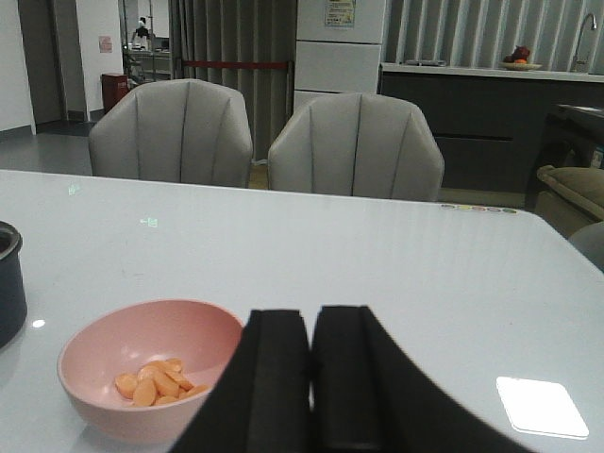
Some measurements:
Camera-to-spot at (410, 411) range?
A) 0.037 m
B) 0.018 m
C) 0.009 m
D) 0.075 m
D)
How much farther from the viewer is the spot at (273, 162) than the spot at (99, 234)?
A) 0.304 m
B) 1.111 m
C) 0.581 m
C)
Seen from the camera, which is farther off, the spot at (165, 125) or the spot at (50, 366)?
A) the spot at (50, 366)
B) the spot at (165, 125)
B)
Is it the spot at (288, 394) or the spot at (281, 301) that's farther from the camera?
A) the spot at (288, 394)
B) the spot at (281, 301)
B)
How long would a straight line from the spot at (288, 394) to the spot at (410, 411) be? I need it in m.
0.022 m.
